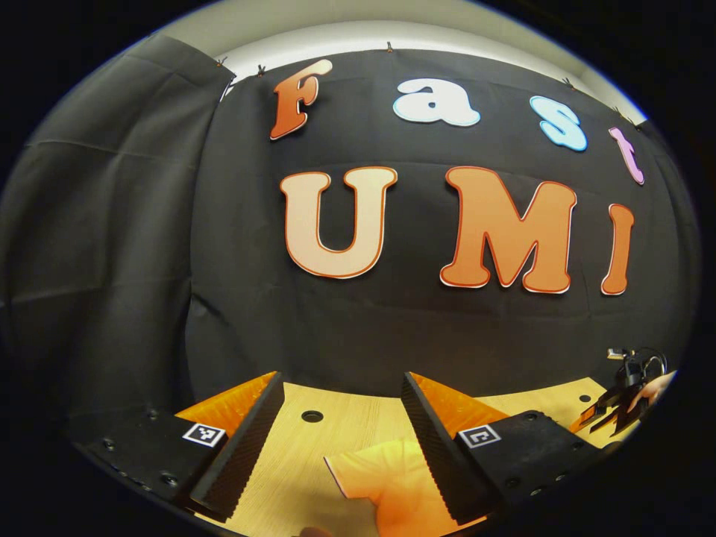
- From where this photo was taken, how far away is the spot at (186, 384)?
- 20.8 inches
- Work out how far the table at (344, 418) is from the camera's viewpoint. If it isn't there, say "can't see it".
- 19.2 inches
